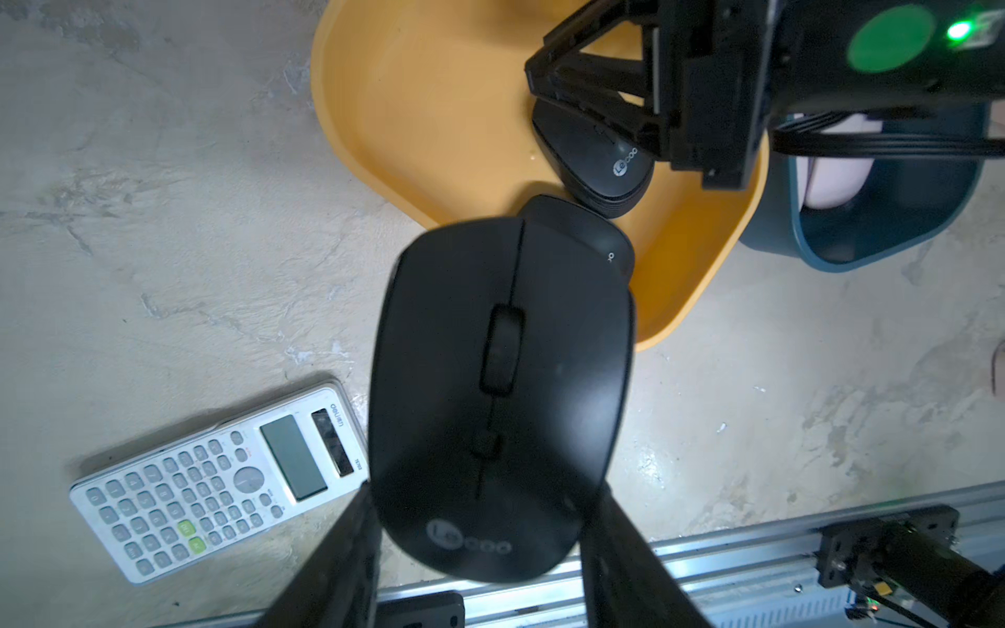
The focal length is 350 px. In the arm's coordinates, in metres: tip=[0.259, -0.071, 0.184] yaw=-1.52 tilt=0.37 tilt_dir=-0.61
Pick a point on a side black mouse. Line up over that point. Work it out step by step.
Side black mouse: pixel (455, 487)
Where the gripper would land: (489, 504)
Gap right in the picture ≈ -0.011 m
Gap up in the picture ≈ 0.018 m
Picture right, in the arm's axes = (cos(yaw), sin(yaw)) = (cos(-1.52), sin(-1.52)) = (0.051, -0.999)
Picture up, in the arm's axes = (-sin(yaw), cos(yaw)) = (0.999, 0.051)
Move = gap right × picture right + gap up × picture up = -0.011 × (0.051, -0.999) + 0.018 × (0.999, 0.051) = (0.017, 0.012) m
Target = tip + move = (0.259, -0.071) + (0.017, 0.012) = (0.276, -0.059) m
Distance to move = √(0.017² + 0.012²) = 0.021 m
Lined up to begin with (within 0.02 m)? 0.021 ≥ 0.02, so no
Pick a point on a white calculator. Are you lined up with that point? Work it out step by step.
White calculator: pixel (193, 495)
Where the gripper would land: (489, 504)
Gap right in the picture ≈ -0.158 m
Gap up in the picture ≈ -0.085 m (measured parallel to the ground, though from here the point appears above the landing spot)
Picture right, in the arm's axes = (cos(yaw), sin(yaw)) = (cos(-1.52), sin(-1.52)) = (0.051, -0.999)
Picture up, in the arm's axes = (-sin(yaw), cos(yaw)) = (0.999, 0.051)
Move = gap right × picture right + gap up × picture up = -0.158 × (0.051, -0.999) + (-0.085) × (0.999, 0.051) = (-0.093, 0.154) m
Target = tip + move = (0.259, -0.071) + (-0.093, 0.154) = (0.166, 0.083) m
Distance to move = √((-0.093)² + 0.154²) = 0.180 m
Lined up (within 0.02 m)? 0.180 ≥ 0.02, so no
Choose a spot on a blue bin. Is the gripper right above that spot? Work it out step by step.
Blue bin: pixel (881, 232)
Where the gripper would land: (489, 504)
Gap right in the picture ≈ 0.330 m
Gap up in the picture ≈ 0.068 m
Picture right, in the arm's axes = (cos(yaw), sin(yaw)) = (cos(-1.52), sin(-1.52)) = (0.051, -0.999)
Picture up, in the arm's axes = (-sin(yaw), cos(yaw)) = (0.999, 0.051)
Move = gap right × picture right + gap up × picture up = 0.330 × (0.051, -0.999) + 0.068 × (0.999, 0.051) = (0.085, -0.326) m
Target = tip + move = (0.259, -0.071) + (0.085, -0.326) = (0.344, -0.397) m
Distance to move = √(0.085² + (-0.326)²) = 0.337 m
Lined up (within 0.02 m)? 0.337 ≥ 0.02, so no
